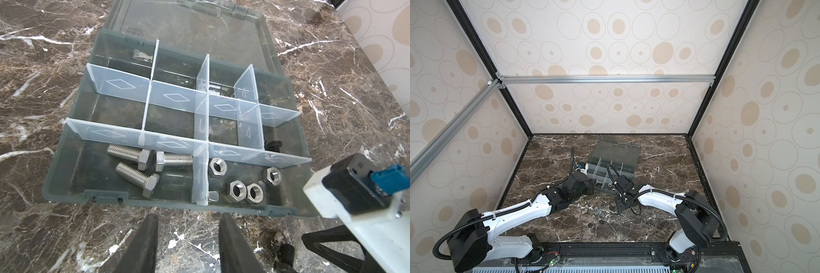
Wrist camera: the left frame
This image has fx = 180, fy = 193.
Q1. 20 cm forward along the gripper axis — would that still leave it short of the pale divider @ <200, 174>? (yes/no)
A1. No

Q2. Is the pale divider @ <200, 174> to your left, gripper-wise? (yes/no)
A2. No

